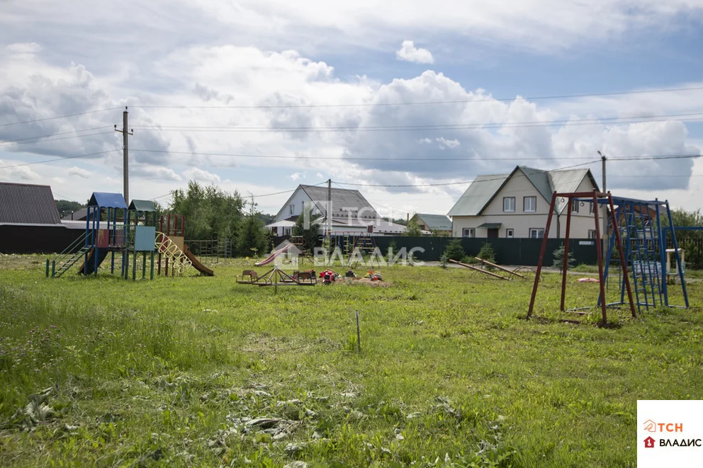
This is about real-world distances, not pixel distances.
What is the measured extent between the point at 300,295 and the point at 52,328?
739 centimetres

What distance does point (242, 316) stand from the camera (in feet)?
35.1

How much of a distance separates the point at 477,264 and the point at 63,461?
27.2 metres

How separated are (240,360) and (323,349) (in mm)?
1371

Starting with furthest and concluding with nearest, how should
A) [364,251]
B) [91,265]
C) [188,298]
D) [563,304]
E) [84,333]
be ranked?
[364,251] > [91,265] > [188,298] > [563,304] > [84,333]

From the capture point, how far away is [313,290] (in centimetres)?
1524

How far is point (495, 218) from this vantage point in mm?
39836

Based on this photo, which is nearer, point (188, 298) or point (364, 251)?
point (188, 298)

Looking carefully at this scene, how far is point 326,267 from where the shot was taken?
984 inches

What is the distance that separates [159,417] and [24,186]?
42.8 metres

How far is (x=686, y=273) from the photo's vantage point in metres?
23.0

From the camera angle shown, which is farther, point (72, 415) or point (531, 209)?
point (531, 209)

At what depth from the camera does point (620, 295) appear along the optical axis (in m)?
13.9

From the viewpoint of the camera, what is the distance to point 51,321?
8.02 meters

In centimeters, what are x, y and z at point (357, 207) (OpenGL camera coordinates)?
(63, 276, -5629)

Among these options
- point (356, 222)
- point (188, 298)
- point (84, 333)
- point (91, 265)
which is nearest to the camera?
point (84, 333)

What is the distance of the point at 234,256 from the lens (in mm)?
37472

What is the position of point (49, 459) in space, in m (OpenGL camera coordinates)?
(-2.27, -1.70, -4.01)

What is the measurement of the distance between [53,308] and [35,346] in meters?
3.53

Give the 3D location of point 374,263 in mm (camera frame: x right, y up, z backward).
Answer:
(1275, -1614, -29538)

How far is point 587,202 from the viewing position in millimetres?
38052

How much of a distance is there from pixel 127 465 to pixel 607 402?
14.7 ft

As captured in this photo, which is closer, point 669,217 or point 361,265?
point 669,217
